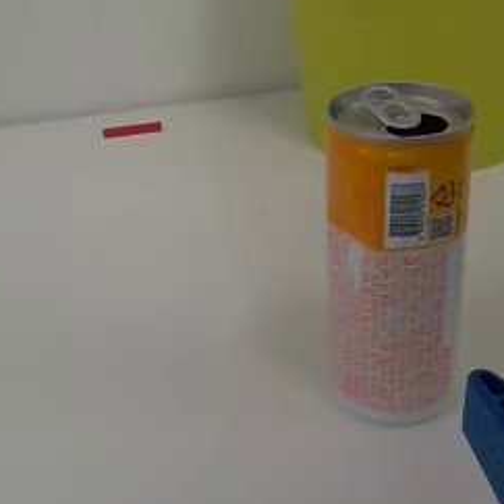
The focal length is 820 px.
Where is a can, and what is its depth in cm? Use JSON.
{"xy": [397, 249], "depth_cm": 29.5}
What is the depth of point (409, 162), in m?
0.278
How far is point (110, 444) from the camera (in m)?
0.343
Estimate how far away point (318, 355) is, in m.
0.381
